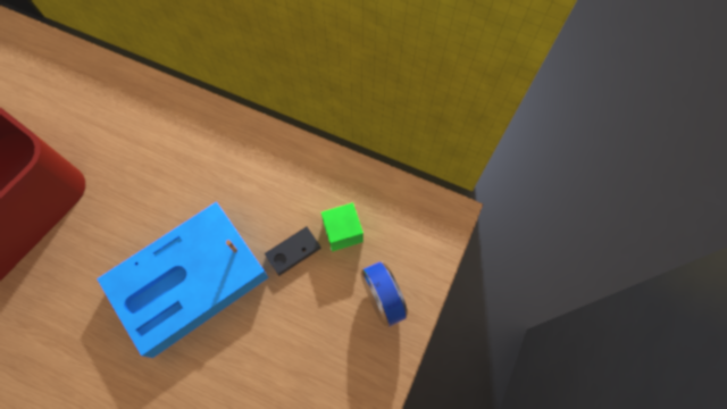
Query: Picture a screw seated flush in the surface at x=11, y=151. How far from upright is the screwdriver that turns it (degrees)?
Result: 0
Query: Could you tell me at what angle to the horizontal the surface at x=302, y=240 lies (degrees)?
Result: 0
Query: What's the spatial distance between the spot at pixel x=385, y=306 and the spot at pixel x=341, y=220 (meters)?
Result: 0.142
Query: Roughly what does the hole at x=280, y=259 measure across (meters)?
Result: 0.018
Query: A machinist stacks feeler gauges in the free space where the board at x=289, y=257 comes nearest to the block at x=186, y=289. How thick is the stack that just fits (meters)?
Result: 0.013
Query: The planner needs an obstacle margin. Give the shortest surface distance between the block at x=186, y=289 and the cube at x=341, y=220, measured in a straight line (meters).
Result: 0.099
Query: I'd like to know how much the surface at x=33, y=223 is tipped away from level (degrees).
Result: 90
